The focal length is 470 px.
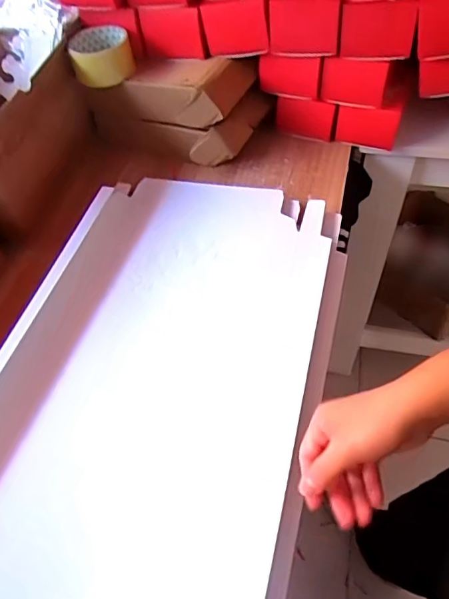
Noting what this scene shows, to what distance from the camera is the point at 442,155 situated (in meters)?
0.734

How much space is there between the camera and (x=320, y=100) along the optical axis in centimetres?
69.0

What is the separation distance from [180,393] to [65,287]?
0.233m

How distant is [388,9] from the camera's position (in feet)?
1.866

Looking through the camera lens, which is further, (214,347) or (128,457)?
(214,347)

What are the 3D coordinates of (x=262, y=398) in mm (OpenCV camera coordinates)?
(46, 120, 571)

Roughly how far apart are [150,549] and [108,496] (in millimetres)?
71

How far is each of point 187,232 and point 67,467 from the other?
1.030 feet

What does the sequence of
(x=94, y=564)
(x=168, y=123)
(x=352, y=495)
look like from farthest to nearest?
(x=168, y=123)
(x=94, y=564)
(x=352, y=495)

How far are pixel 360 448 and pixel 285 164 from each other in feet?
1.559

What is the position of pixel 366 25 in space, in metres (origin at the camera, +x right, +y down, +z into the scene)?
(0.178, -0.344, 0.589)

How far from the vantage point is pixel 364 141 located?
73.5cm

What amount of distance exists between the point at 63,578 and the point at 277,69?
2.182 feet

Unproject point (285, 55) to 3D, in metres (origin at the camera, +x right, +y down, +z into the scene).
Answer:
(0.082, -0.330, 0.634)

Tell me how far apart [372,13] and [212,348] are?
18.08 inches

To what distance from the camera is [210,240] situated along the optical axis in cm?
61.0

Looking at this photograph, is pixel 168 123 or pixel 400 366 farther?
pixel 400 366

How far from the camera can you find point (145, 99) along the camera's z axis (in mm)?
656

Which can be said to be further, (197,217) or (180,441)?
(197,217)

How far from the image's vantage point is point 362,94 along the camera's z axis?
2.183ft

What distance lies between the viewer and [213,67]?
0.639 metres

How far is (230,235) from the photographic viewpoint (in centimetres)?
61.3

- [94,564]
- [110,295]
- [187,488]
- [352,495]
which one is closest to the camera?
[352,495]
